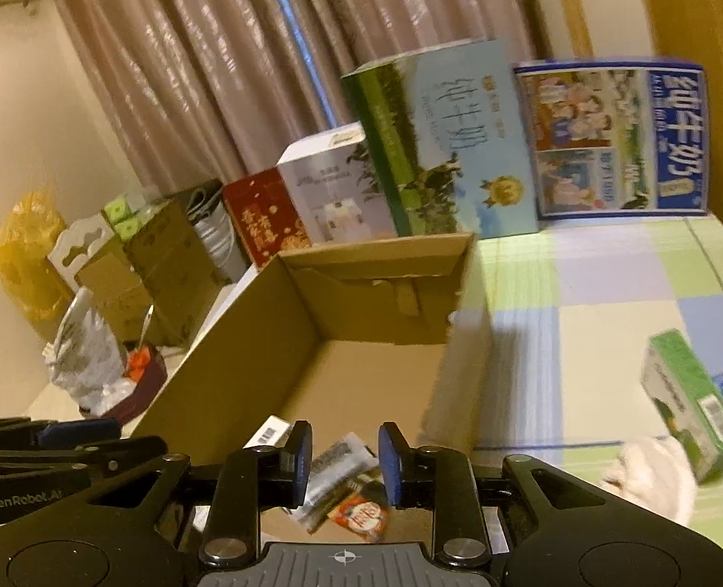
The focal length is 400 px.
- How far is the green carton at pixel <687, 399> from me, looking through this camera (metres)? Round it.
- About 0.22 m.
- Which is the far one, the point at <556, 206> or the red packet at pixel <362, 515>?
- The point at <556, 206>.
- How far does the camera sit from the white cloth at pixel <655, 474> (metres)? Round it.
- About 0.19 m.
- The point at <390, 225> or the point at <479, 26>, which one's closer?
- The point at <390, 225>.
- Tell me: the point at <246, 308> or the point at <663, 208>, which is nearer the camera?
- The point at <246, 308>.
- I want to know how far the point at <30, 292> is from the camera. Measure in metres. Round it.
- About 1.15 m.
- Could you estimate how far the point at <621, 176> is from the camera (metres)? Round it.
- About 0.47 m.
